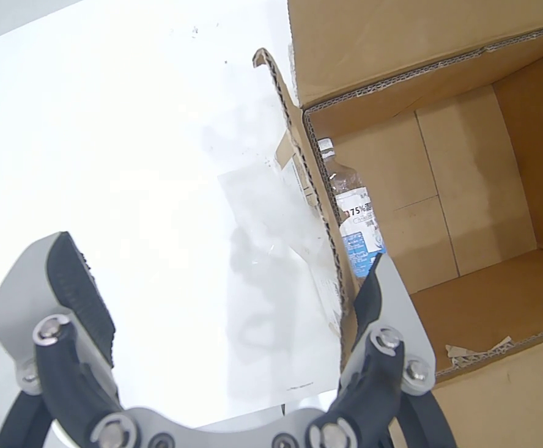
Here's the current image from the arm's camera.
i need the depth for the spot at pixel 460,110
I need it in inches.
15.9
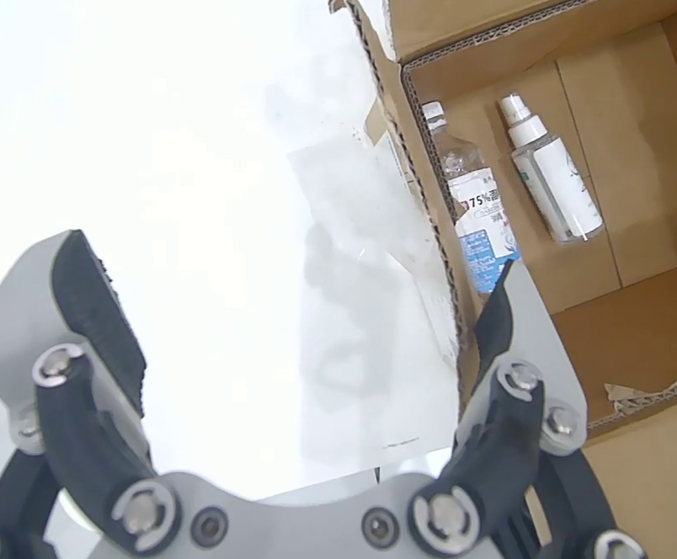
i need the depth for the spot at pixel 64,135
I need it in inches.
13.8
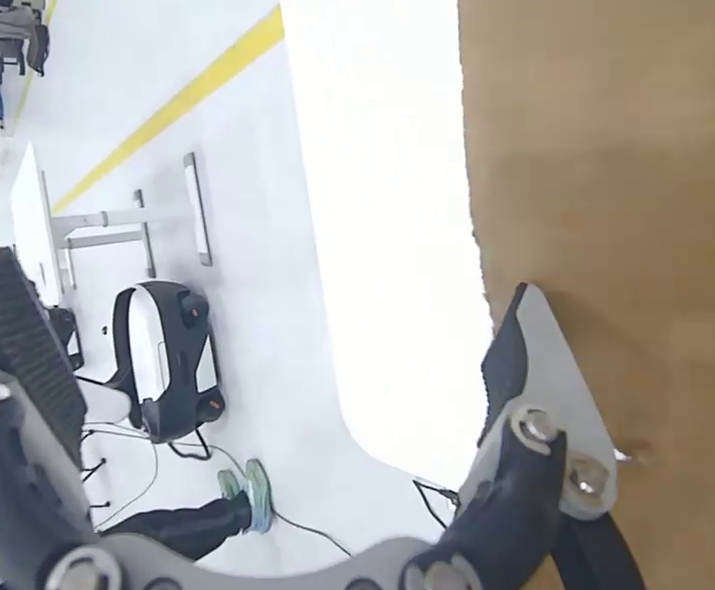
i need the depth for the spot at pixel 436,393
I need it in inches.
16.9
